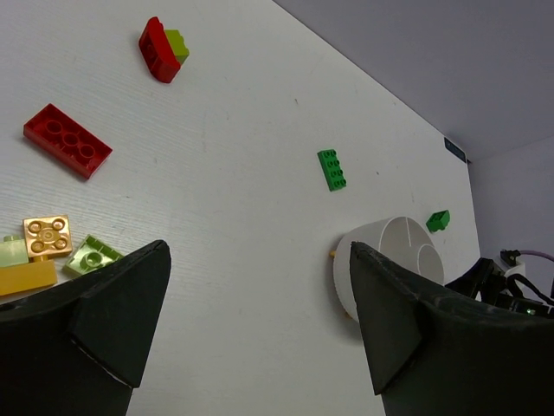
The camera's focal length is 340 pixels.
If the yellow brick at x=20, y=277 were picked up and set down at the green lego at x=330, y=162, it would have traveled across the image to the right.
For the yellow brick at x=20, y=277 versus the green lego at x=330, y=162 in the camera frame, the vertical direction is down.
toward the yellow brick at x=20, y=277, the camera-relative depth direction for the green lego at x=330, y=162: closer
